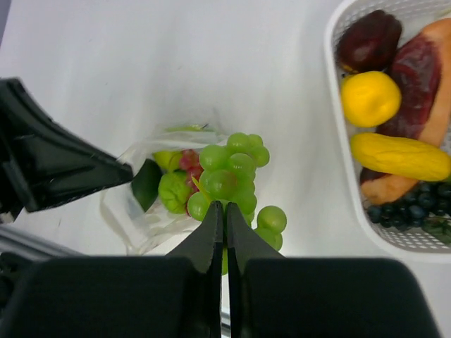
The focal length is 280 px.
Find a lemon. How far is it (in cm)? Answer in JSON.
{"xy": [370, 94], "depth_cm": 34.7}
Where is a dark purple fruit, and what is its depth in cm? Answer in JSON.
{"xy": [367, 46], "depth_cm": 36.1}
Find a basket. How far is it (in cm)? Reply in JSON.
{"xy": [414, 244], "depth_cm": 34.6}
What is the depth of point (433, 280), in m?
0.39
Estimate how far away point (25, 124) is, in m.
0.20
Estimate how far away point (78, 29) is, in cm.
57.8
